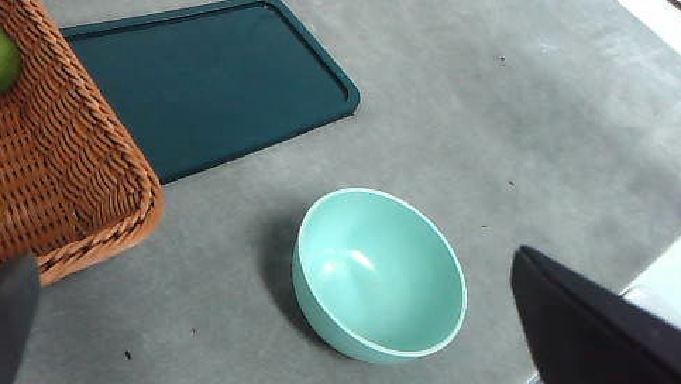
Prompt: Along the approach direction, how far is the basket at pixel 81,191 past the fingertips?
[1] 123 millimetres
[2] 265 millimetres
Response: [2] 265 millimetres

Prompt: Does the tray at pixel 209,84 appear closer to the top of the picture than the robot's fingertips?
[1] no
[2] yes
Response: [2] yes

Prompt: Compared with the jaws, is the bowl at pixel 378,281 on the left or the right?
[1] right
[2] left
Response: [1] right

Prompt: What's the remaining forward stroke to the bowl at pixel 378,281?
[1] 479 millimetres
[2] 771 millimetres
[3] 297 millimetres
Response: [3] 297 millimetres

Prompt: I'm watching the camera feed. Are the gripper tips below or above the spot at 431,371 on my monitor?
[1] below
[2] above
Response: [2] above

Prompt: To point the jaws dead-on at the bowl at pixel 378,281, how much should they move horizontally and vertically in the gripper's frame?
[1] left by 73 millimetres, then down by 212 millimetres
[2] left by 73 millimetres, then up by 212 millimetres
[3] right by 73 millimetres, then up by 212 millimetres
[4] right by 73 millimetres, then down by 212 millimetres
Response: [4] right by 73 millimetres, then down by 212 millimetres

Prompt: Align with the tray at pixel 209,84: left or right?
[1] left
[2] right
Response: [1] left

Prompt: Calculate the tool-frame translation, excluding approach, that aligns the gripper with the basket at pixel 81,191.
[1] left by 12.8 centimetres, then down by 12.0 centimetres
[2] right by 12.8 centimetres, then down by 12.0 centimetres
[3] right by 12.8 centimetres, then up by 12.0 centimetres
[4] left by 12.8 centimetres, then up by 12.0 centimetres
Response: [1] left by 12.8 centimetres, then down by 12.0 centimetres

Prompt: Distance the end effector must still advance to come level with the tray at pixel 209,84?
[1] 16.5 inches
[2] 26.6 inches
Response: [1] 16.5 inches

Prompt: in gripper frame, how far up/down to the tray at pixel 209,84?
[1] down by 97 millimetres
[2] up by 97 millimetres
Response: [1] down by 97 millimetres

